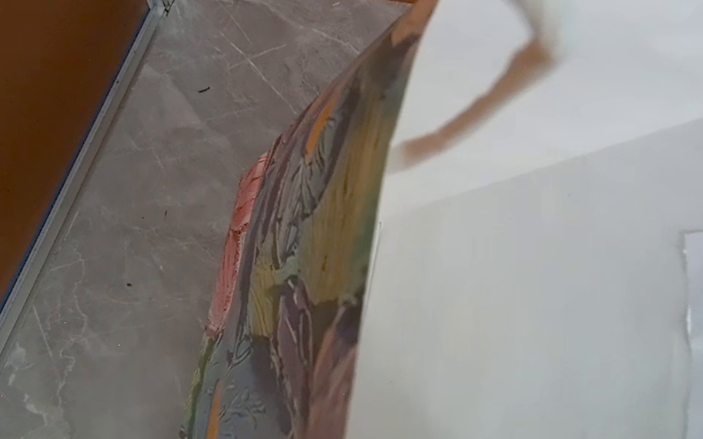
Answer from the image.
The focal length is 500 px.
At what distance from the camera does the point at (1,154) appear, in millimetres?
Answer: It's 376 mm away.
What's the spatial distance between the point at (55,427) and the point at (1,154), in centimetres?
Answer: 20 cm
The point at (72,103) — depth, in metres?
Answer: Maybe 0.45 m.
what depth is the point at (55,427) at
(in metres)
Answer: The camera is 0.34 m from the point at (55,427).
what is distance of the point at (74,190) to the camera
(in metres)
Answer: Estimated at 0.42 m.
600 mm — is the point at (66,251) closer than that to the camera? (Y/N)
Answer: Y.
